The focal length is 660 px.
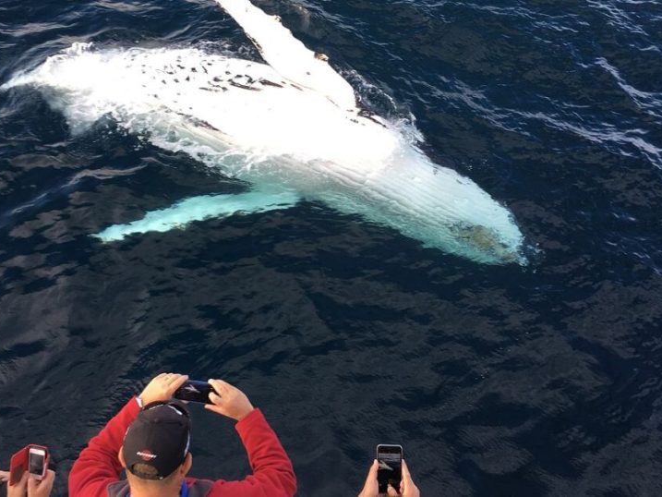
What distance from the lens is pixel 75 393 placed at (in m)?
10.3

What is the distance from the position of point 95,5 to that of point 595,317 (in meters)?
15.2

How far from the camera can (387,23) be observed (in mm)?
17965

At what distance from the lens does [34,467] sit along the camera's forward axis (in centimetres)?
606

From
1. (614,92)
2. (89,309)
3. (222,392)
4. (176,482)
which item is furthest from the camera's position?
(614,92)

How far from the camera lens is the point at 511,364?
11298mm

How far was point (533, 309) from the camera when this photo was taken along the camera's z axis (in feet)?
39.7

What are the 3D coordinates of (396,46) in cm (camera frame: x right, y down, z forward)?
(170, -525, 1723)

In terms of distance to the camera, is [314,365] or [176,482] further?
[314,365]

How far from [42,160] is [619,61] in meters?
14.6

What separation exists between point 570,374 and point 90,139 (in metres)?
10.8

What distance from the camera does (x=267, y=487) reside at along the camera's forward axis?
18.6 ft

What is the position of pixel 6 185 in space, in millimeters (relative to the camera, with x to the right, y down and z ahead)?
(-6596, -1283, 13387)

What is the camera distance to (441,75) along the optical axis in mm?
16678

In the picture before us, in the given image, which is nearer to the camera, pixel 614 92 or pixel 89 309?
pixel 89 309

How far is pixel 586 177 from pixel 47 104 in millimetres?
12181

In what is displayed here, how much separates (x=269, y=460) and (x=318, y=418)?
4403 mm

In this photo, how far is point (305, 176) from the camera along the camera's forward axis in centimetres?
1365

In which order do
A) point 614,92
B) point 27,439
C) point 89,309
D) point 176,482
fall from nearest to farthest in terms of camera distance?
1. point 176,482
2. point 27,439
3. point 89,309
4. point 614,92

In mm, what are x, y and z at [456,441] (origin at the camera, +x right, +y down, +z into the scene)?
(1929, 2959, 10195)

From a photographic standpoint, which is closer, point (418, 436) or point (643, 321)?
point (418, 436)

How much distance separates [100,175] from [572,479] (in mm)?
10519

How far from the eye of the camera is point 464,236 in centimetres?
1311
